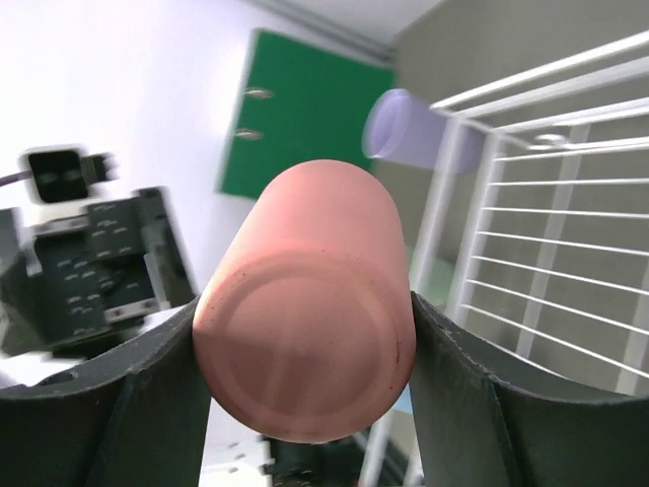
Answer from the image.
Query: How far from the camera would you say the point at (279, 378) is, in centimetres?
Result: 10.9cm
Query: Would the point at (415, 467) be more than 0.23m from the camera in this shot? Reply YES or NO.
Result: YES
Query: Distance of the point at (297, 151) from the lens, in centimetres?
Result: 76.0cm
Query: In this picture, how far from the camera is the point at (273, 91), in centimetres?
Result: 74.1cm
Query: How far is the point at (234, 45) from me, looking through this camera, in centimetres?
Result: 78.2cm
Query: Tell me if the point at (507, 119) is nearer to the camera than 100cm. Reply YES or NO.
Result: YES
